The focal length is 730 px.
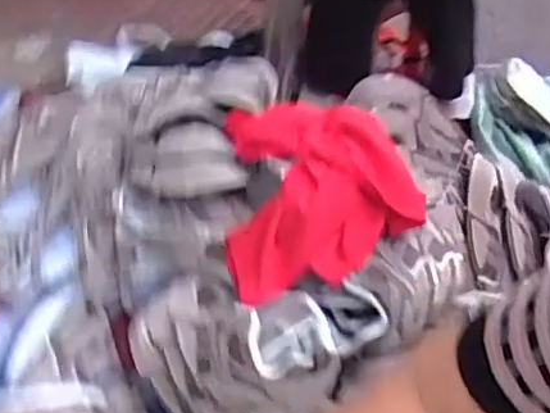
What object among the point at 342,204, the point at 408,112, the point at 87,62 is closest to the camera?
the point at 342,204

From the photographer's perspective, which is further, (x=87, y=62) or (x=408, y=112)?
(x=87, y=62)

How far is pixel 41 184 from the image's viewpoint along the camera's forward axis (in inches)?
38.55

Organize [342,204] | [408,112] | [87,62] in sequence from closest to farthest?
[342,204]
[408,112]
[87,62]

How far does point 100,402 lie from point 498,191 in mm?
582

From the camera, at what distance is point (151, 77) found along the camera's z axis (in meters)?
1.479

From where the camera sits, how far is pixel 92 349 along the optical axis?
89.8 cm

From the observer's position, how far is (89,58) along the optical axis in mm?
1566

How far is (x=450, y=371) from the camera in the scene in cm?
37.8

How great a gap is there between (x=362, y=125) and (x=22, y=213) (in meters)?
0.475

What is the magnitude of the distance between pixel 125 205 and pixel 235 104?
180 mm

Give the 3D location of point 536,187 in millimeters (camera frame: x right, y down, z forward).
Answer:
(373, -26, 1021)

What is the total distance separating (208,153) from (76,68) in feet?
2.631

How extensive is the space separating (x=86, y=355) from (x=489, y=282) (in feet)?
1.822

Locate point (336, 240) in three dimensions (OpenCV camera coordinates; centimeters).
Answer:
(6.8, 3.8, 80.2)

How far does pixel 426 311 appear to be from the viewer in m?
0.785

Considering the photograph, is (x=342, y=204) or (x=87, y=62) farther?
(x=87, y=62)

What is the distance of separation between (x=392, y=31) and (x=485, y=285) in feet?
2.700

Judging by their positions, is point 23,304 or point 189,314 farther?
point 23,304

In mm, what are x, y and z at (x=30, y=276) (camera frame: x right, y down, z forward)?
(-346, 99, 1046)

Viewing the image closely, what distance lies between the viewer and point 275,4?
142.0cm

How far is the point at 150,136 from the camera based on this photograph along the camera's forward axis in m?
0.856

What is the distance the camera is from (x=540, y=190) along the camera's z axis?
40.17 inches
